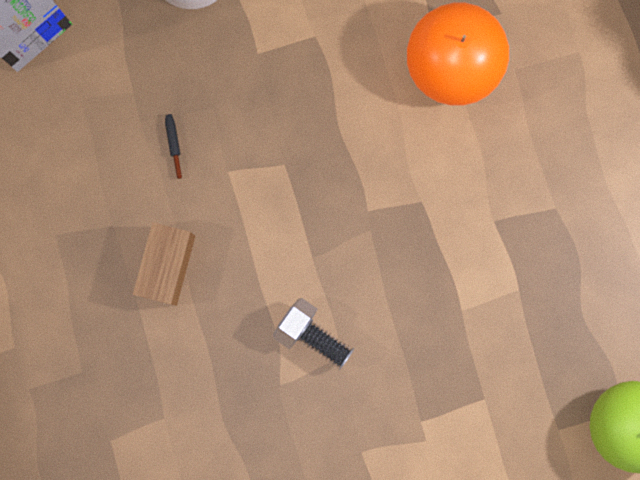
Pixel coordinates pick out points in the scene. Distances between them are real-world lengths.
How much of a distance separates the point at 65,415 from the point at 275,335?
16.8cm

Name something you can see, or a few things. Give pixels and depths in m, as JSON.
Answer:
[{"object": "bolt", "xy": [309, 333], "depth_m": 0.748}, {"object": "plug", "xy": [173, 143], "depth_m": 0.780}]

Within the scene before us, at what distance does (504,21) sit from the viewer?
0.79 metres

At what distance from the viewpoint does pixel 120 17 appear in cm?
79.9

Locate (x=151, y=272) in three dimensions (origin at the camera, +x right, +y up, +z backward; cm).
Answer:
(-12.1, -2.3, -75.0)

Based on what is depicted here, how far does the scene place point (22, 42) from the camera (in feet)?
2.50

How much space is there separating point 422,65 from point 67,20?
27.1cm

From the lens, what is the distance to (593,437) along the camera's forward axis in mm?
725

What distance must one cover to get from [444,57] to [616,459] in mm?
300

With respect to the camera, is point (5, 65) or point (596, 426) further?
point (5, 65)

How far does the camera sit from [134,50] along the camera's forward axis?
31.33 inches

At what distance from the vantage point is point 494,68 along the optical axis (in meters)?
0.73

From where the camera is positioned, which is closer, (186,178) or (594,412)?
(594,412)

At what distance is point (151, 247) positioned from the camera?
2.467 feet

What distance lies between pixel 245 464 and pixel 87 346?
14.6 cm

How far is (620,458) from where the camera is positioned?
70.9 centimetres

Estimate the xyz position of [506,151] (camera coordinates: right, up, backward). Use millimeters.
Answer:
(140, 66, -781)
